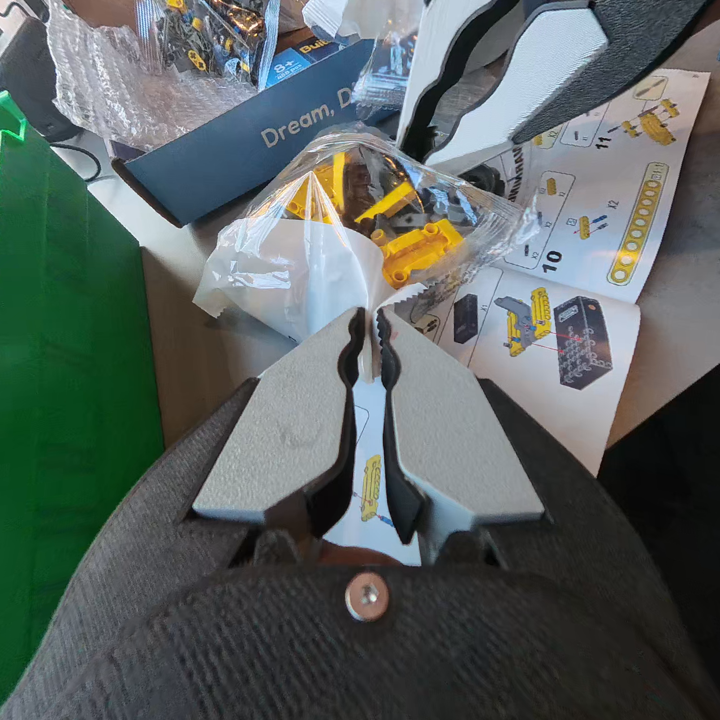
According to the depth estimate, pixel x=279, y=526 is 6.6 cm from the camera.
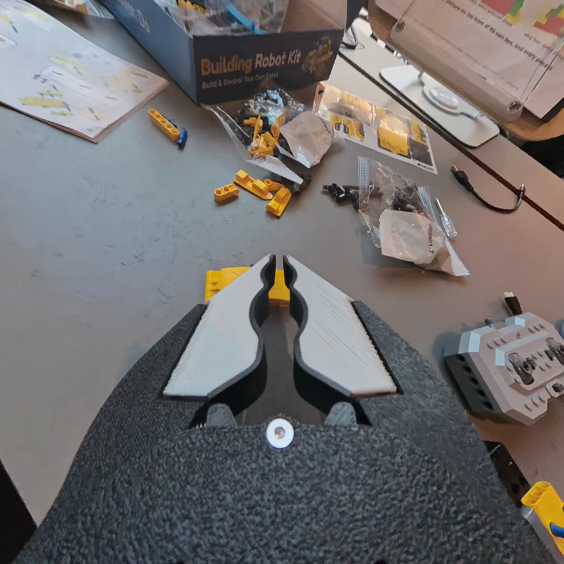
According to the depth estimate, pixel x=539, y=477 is 17.1 cm from the camera.
